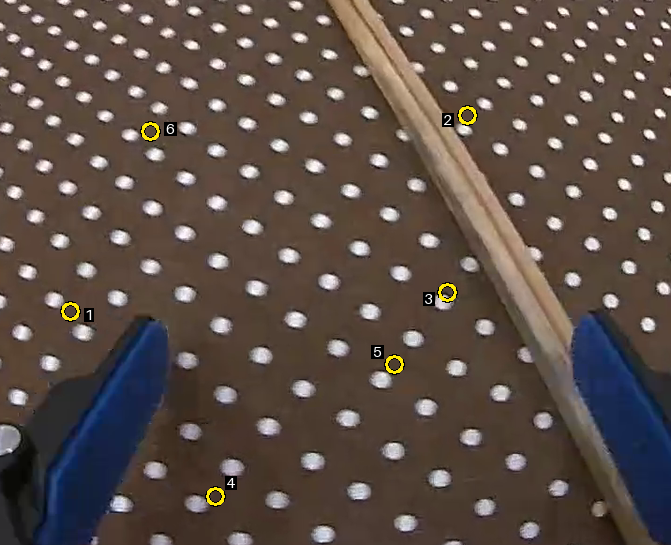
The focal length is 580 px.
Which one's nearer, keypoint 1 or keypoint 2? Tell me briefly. I'd say keypoint 1.
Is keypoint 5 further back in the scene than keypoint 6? no
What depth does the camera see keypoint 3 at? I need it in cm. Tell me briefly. About 13.7 cm from the camera.
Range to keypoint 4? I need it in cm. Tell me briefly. It's about 11.8 cm away.
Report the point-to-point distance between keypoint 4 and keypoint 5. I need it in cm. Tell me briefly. Best guess: 5.0 cm.
